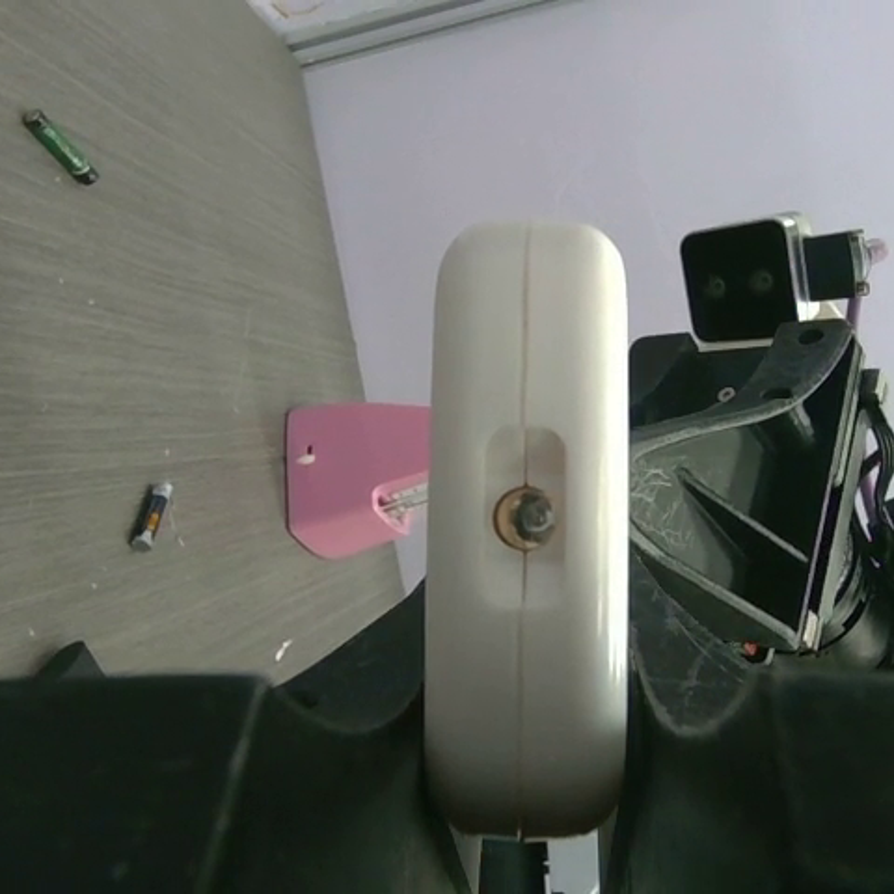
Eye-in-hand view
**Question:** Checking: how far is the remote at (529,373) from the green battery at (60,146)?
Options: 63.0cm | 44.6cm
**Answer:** 44.6cm

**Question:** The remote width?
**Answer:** 1.8cm

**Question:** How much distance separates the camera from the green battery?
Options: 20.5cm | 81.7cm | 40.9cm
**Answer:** 40.9cm

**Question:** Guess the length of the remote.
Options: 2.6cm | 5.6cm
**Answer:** 5.6cm

